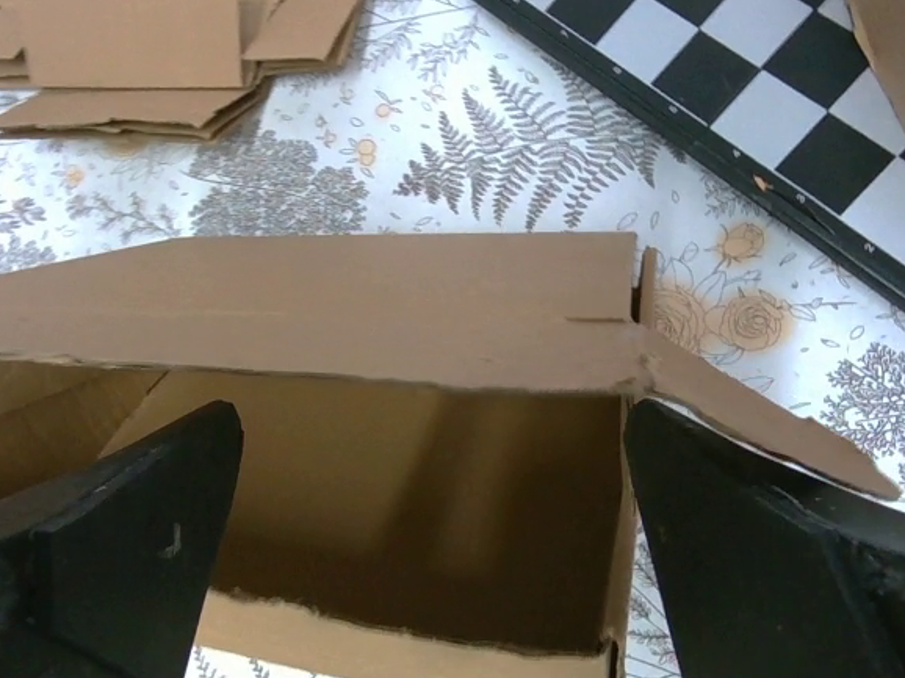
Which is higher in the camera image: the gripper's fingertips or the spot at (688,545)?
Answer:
The gripper's fingertips
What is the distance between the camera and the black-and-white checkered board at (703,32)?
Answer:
Roughly 0.327 m
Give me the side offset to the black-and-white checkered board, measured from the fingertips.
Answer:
Right by 0.131 m
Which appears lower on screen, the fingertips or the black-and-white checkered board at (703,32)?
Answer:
The fingertips
